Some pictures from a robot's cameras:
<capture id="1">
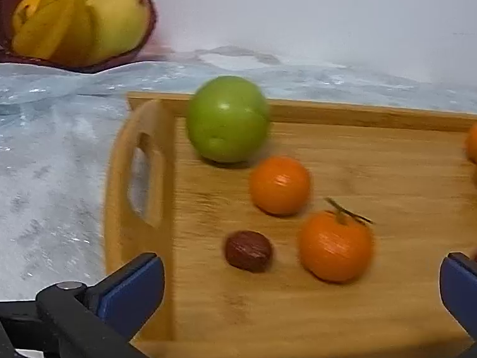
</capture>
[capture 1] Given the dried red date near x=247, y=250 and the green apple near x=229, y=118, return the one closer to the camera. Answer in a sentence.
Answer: Pretty sure it's the dried red date.
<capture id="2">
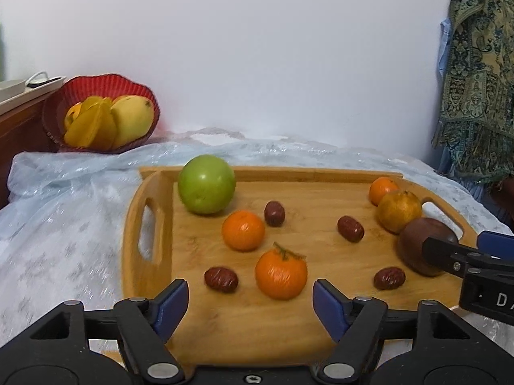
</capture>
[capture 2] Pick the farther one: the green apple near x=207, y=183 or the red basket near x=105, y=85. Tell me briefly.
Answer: Looks like the red basket.
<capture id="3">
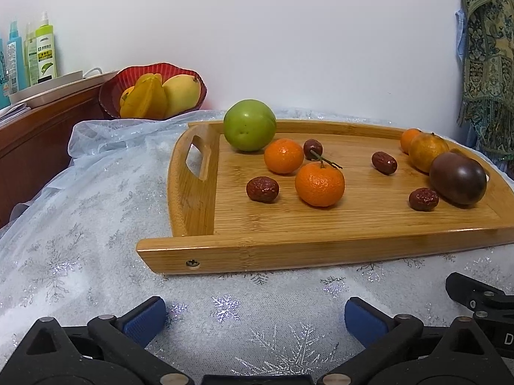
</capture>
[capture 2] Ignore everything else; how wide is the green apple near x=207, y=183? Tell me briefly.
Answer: 57 millimeters
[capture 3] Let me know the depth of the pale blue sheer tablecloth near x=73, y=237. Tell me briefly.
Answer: Looks like 206 millimeters.
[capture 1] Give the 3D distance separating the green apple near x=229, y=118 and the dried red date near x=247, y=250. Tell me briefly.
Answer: About 100 millimeters, straight-line.
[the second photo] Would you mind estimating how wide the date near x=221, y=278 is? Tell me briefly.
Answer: Around 26 millimeters, I'd say.
